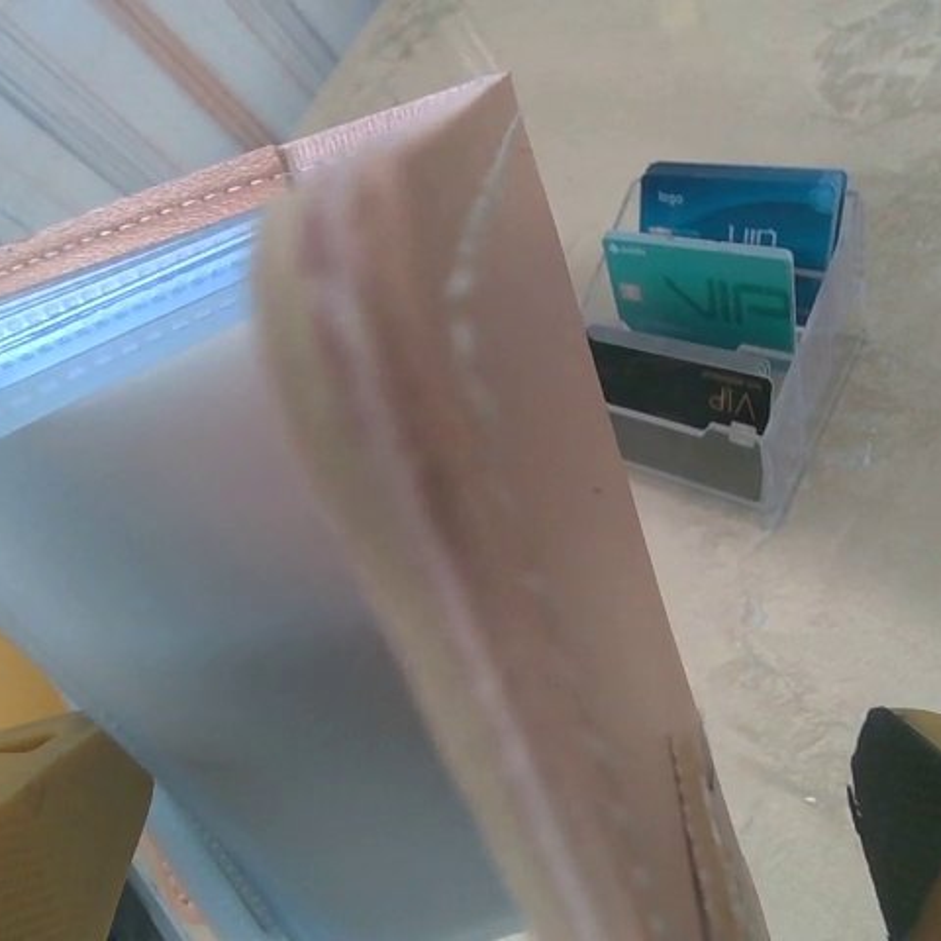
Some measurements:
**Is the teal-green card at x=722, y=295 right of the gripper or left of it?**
Right.

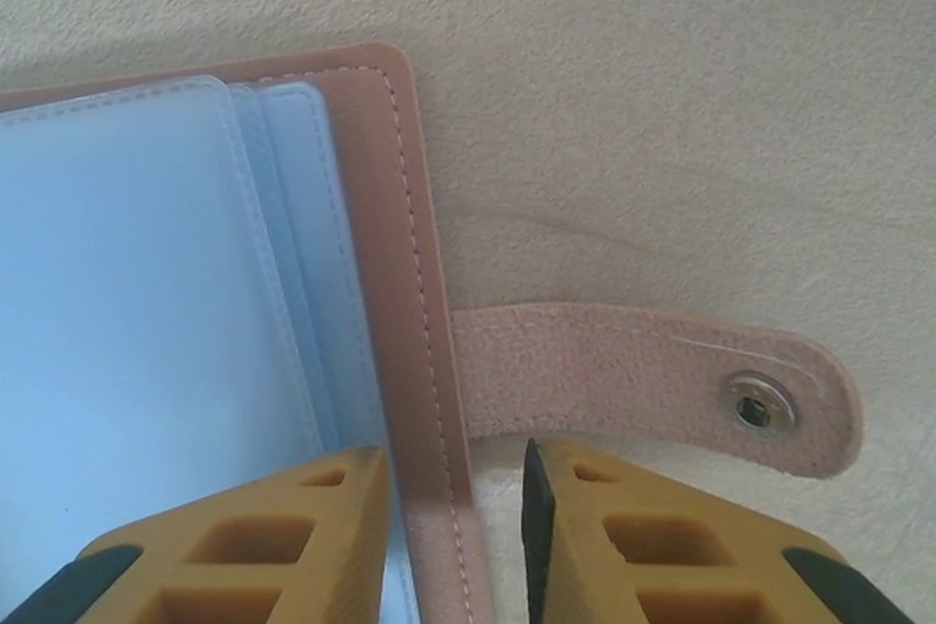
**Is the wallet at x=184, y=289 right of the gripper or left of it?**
Left.

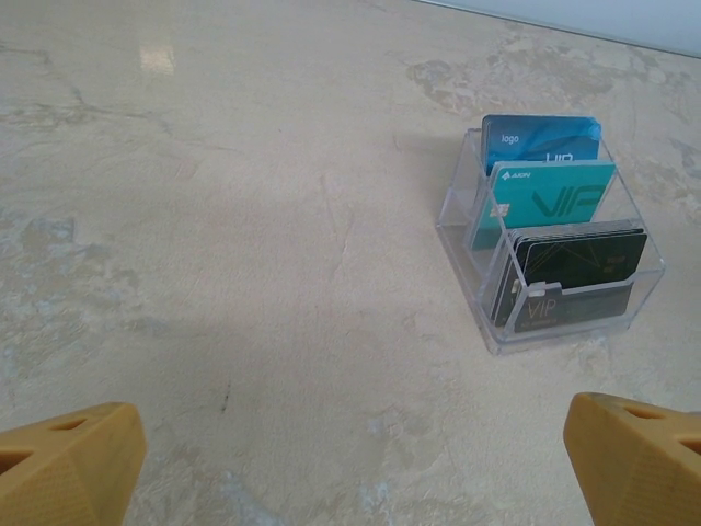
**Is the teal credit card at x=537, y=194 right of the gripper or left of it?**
Right.

